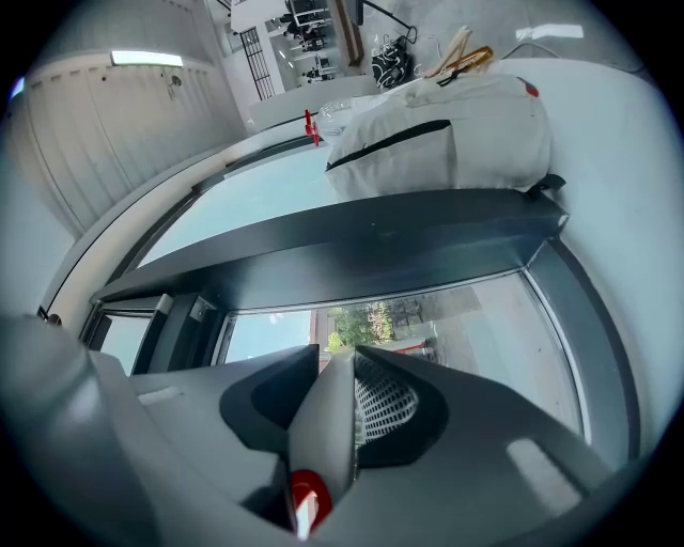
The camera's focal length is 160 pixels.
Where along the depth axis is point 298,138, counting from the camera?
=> 207.1 cm
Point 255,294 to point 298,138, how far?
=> 282.4 cm
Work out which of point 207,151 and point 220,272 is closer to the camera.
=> Point 220,272
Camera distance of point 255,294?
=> 21.9 cm
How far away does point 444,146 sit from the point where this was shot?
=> 16.6 cm
